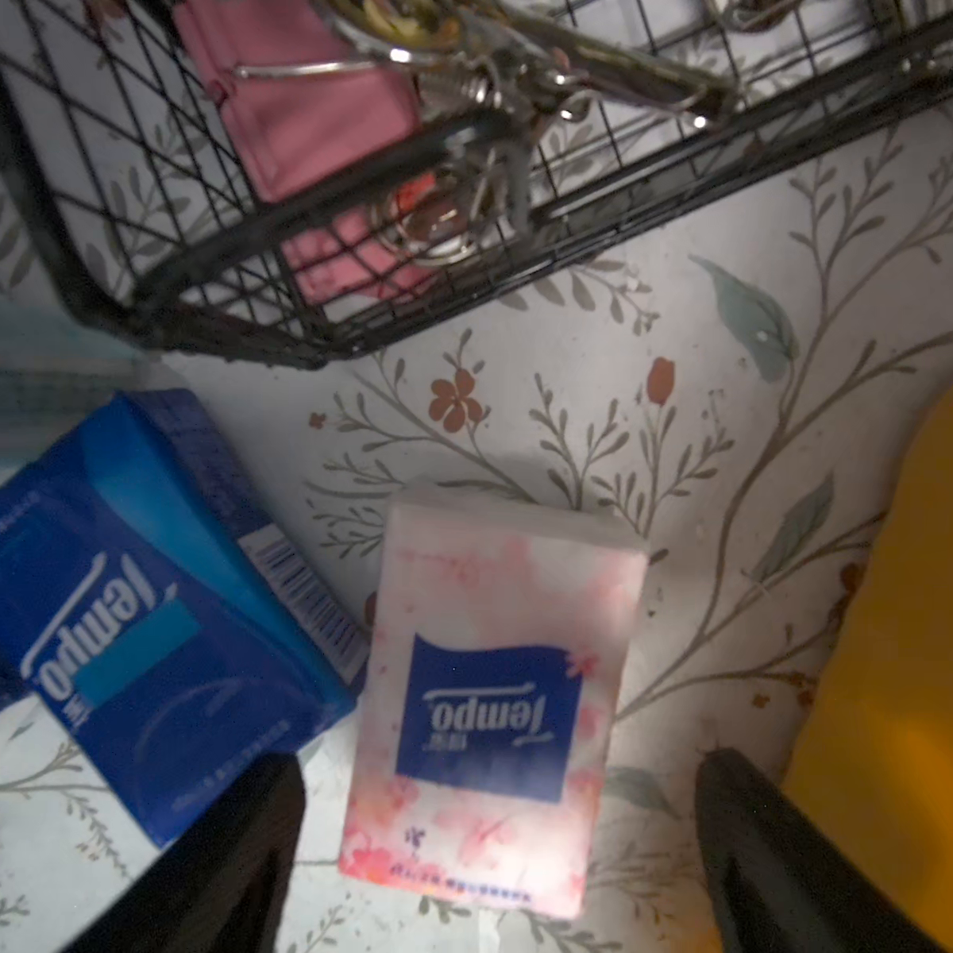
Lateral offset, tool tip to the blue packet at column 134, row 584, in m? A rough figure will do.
Left by 0.07 m.

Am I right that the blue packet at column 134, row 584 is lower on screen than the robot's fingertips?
No.

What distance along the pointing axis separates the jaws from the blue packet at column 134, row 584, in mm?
About 19 mm.

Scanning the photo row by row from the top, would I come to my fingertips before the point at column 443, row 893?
Yes.

